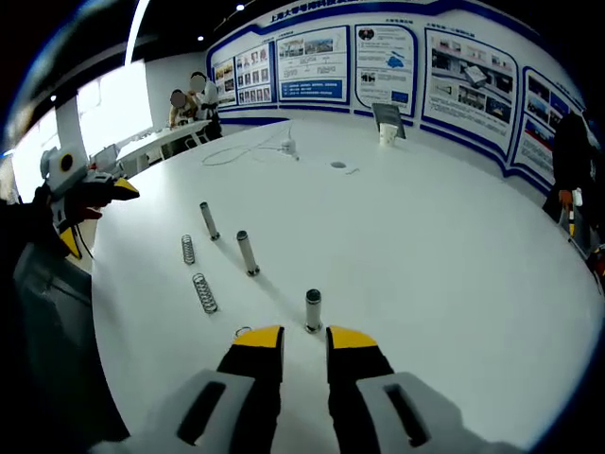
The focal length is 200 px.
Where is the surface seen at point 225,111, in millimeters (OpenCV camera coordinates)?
(-1706, -2594, 3399)

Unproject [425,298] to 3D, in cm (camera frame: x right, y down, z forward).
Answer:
(13.5, 7.3, 18.7)

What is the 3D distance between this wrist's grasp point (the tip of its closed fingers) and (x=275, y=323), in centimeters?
6.5

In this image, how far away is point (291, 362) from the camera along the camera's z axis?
0.478 ft

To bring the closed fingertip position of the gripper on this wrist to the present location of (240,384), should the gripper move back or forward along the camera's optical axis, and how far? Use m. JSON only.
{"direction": "back", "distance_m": 0.071}

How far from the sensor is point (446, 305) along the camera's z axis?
0.18 metres

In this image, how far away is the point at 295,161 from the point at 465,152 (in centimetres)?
183.1

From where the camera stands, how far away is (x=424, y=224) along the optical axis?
289 mm

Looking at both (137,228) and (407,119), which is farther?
(407,119)

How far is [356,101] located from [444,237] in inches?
84.49

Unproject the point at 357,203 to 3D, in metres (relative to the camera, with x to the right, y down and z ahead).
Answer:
(0.089, -0.051, 0.334)

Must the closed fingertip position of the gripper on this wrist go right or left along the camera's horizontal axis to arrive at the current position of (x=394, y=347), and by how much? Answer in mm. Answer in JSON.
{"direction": "right", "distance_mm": 78}

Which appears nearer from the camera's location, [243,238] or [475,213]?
[243,238]

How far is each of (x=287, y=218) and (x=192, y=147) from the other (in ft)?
7.72

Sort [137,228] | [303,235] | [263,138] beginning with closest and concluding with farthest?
[303,235] → [137,228] → [263,138]

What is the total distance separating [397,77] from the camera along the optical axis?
1340 mm

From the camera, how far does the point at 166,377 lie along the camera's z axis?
117 mm

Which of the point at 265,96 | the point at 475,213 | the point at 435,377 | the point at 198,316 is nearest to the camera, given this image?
the point at 435,377

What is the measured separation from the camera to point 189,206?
34.4 centimetres

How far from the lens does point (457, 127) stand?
1.25m

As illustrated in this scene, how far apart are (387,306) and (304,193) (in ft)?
0.81

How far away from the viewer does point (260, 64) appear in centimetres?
222.4

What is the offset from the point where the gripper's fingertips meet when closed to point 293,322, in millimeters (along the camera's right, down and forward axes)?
(-16, 23, 52)

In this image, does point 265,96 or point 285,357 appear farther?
point 265,96

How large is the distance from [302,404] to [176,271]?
21.6 centimetres

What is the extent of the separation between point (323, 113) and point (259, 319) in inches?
100.00

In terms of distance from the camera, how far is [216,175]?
45.4 cm
